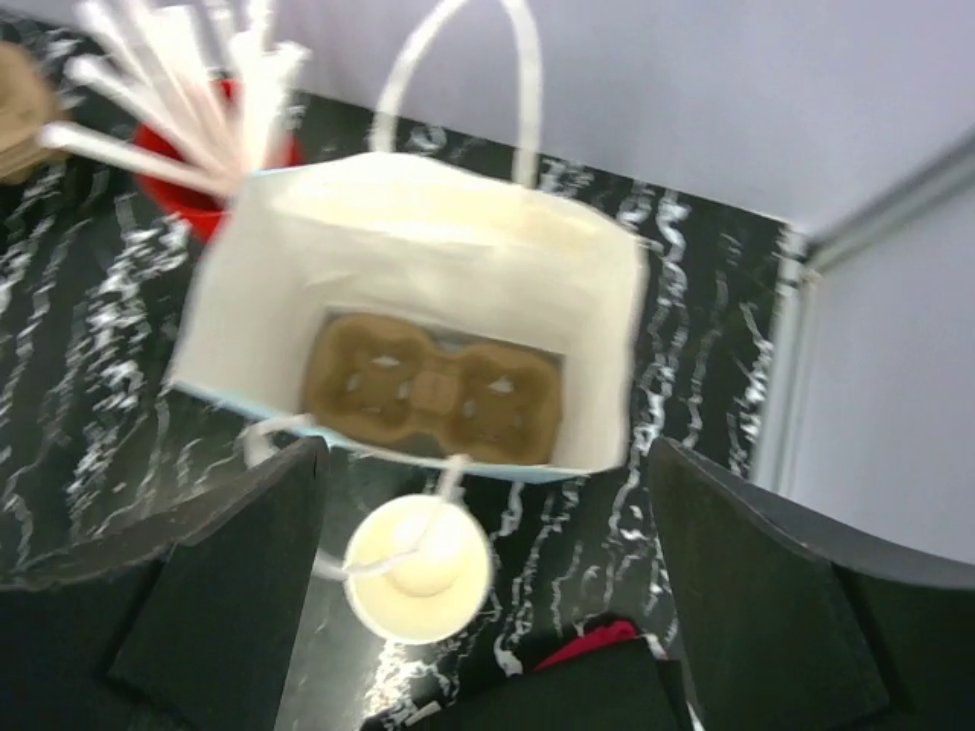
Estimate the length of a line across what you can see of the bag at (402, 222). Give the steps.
Actual size: about 20.2 cm
Opposite edges: (238, 197), (643, 259)
Apparent size = sqrt((643 - 238)^2 + (259 - 197)^2) = 410 px
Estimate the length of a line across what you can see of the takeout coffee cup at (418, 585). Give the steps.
Actual size: about 8.8 cm
Opposite edges: (418, 495), (418, 643)
Apparent size = 643 - 495 = 148 px
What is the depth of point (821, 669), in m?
0.072
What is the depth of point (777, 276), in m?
0.591
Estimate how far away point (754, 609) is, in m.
0.091
